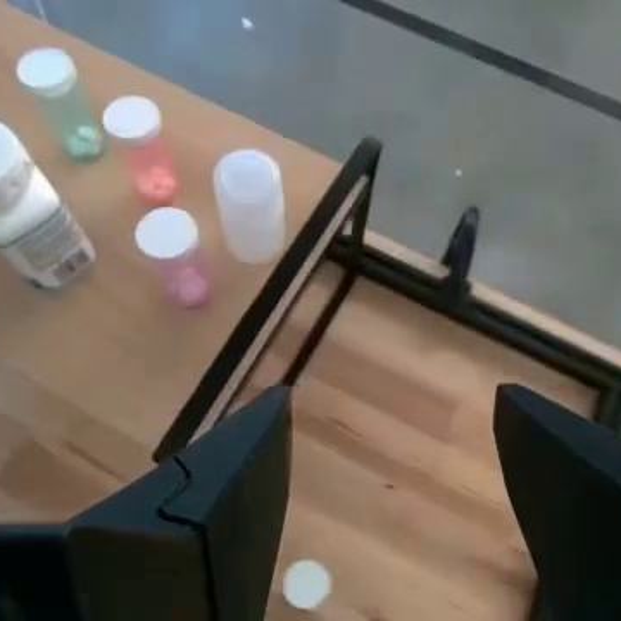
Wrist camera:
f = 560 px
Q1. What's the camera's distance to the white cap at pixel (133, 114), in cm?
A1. 26.9cm

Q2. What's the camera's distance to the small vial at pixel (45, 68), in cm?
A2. 27.5cm

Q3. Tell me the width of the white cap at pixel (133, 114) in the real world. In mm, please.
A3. 28mm

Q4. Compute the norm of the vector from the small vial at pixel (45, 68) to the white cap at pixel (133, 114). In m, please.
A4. 0.054m

